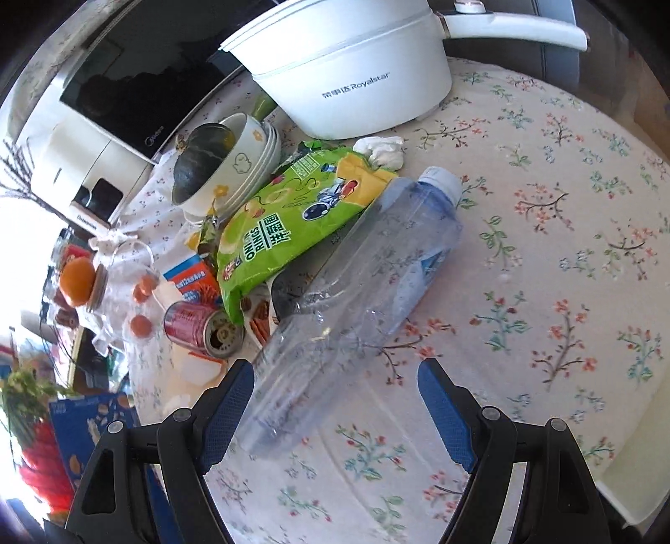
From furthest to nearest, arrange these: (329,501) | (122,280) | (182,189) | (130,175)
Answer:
(122,280) → (130,175) → (182,189) → (329,501)

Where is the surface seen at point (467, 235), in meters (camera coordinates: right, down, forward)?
(0.096, -0.043, 0.168)

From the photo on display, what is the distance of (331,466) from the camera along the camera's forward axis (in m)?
0.162

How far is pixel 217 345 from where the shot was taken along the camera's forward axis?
21.4 cm

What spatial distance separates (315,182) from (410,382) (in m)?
0.191

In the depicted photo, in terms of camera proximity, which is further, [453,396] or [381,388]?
[381,388]

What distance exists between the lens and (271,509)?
0.549 ft

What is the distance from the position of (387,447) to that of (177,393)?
10.52 inches

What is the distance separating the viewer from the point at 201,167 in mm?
239

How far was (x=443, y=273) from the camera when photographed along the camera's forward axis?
0.555 feet

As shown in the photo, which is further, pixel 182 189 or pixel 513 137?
pixel 182 189

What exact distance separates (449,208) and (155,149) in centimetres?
42.9

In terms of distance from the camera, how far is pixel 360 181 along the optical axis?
0.605ft

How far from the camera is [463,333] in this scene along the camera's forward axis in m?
0.151

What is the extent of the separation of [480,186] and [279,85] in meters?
0.210

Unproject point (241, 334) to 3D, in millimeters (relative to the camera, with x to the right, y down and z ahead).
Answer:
(-92, 39, 237)

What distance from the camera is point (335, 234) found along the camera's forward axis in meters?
0.221

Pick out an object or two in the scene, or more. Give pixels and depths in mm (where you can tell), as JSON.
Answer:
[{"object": "white electric pot", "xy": [352, 84], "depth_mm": 171}, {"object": "green squash", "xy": [201, 168], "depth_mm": 239}, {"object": "empty clear plastic bottle", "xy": [364, 276]}, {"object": "red can", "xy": [201, 329], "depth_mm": 202}, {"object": "crumpled white tissue", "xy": [383, 149], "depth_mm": 195}]
